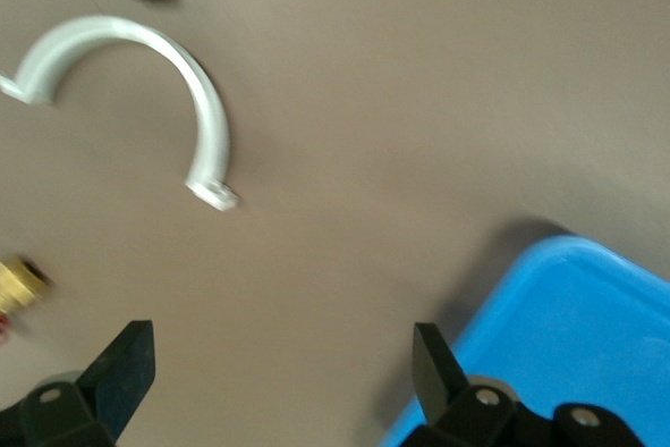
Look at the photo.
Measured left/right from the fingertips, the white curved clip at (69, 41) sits 17.2 centimetres to the left.
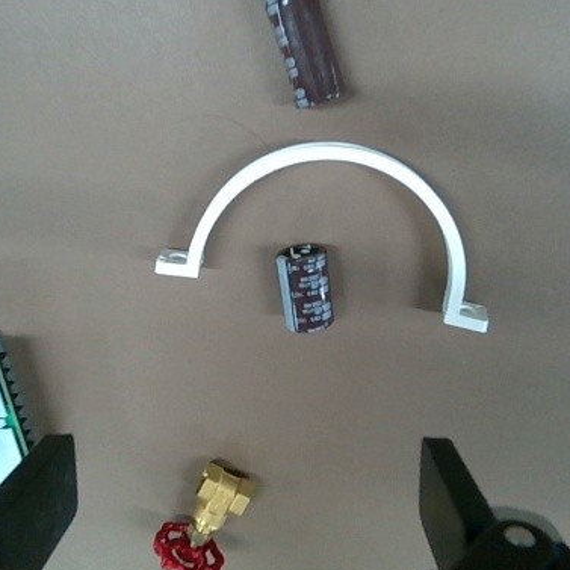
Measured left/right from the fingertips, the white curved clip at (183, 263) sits 4.9 centimetres to the left.
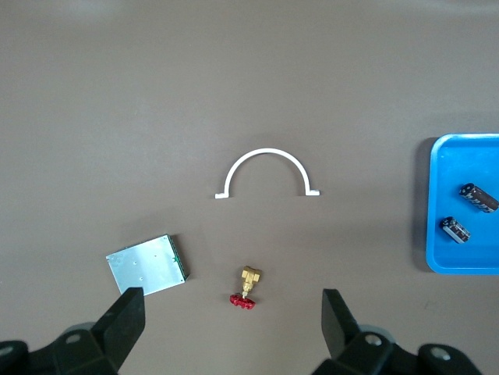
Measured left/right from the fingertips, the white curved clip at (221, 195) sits 4.9 centimetres to the left.
